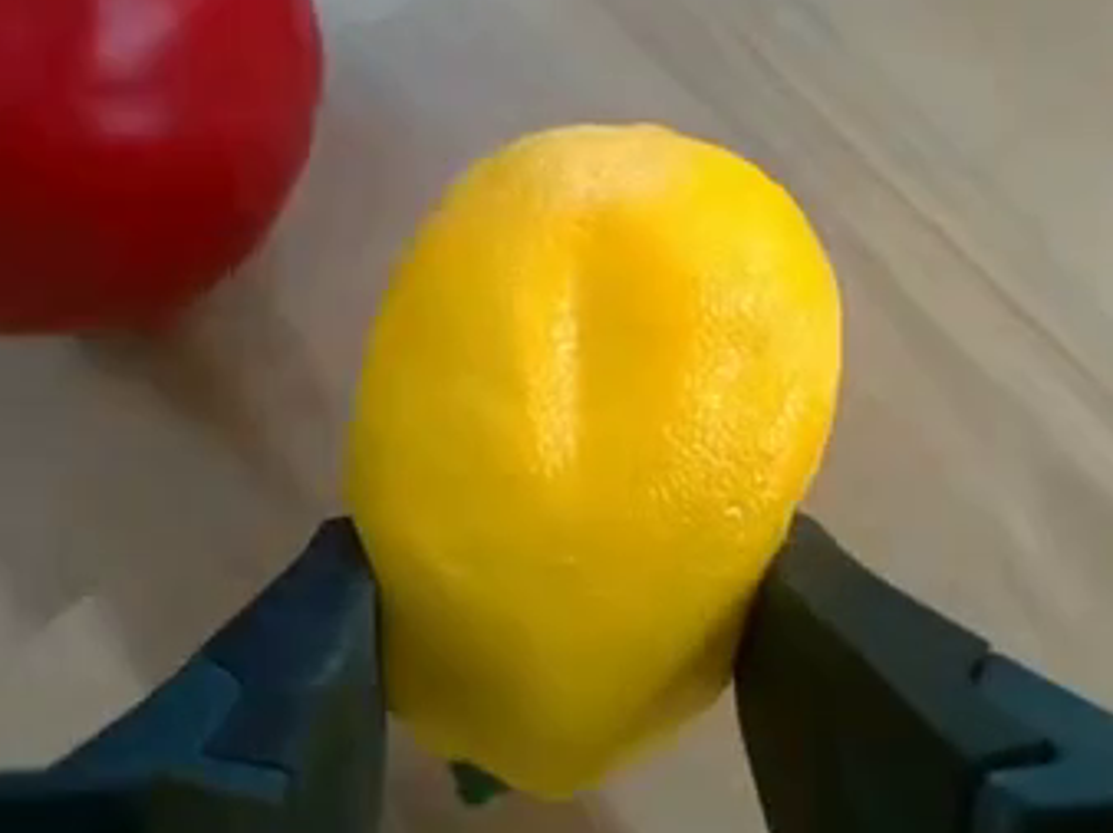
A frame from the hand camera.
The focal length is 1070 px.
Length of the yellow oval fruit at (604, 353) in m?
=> 0.060
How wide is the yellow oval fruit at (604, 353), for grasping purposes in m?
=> 0.040
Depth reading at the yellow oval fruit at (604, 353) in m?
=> 0.088
